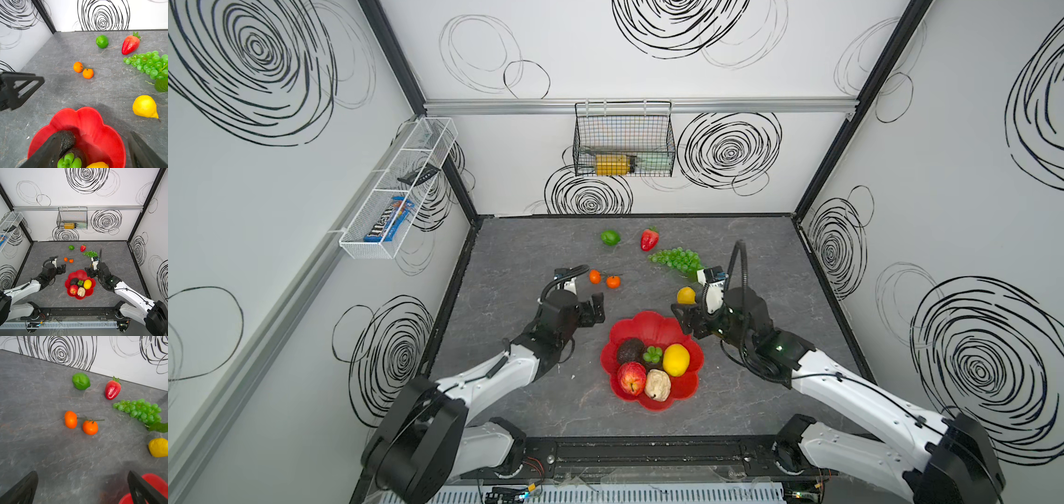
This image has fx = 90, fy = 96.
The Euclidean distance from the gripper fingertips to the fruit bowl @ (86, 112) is 16.9 centimetres.
